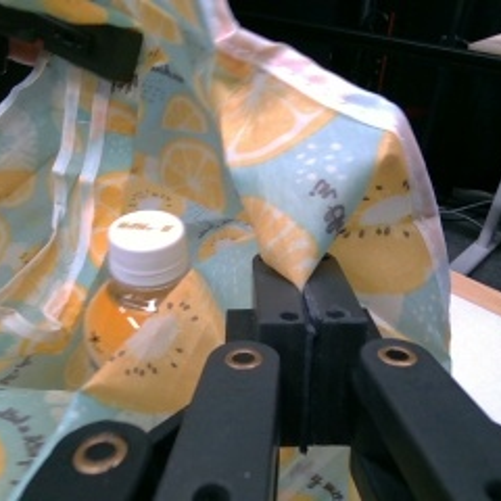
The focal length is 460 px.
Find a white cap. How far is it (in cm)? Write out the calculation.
Position in the image: (149, 261)
Edge pixels: (109, 249), (186, 249)
Size in pixels = 186 - 109 = 77 px
True size ~ 2.8 cm
Depth = focal length * true size / size in pixels = 460 * 2.8 / 77 = 16.7 cm
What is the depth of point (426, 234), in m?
0.11
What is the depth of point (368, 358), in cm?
7.0
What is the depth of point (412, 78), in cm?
189.0
